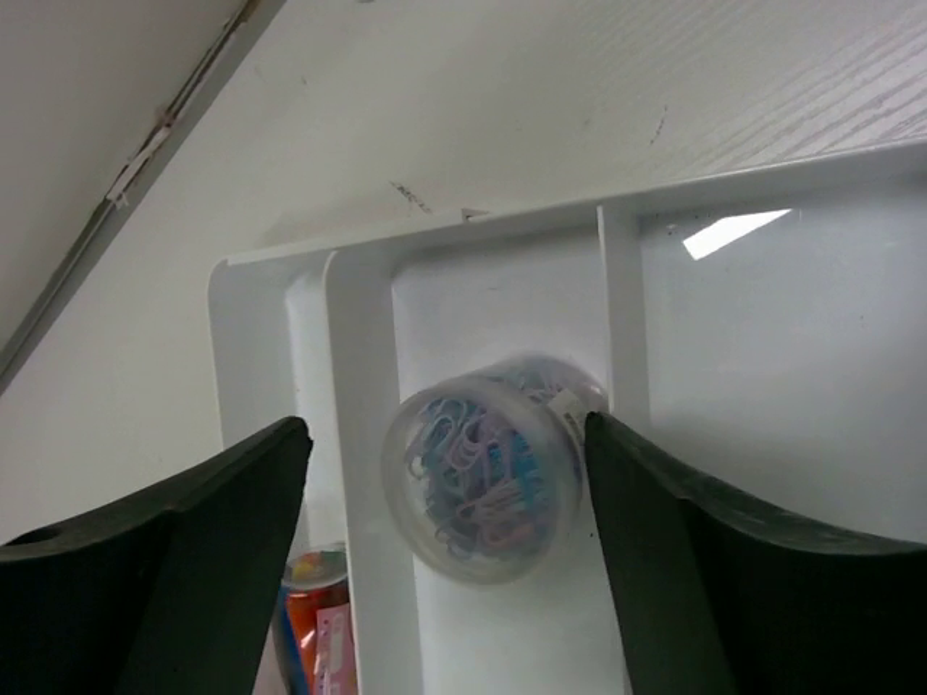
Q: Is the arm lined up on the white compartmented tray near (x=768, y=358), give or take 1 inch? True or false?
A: false
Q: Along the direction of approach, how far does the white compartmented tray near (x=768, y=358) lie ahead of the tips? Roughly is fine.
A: 2 centimeters
